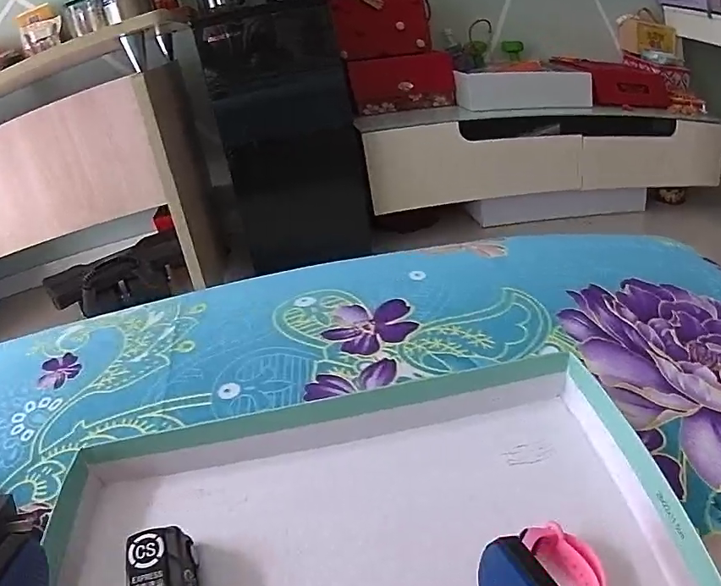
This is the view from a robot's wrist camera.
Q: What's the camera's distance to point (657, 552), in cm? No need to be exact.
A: 19
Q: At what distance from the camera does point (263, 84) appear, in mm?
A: 1152
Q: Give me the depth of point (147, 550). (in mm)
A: 192
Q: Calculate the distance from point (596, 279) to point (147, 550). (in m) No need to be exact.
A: 0.37
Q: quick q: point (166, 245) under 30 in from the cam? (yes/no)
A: No.
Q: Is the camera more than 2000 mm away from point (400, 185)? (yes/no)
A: No.
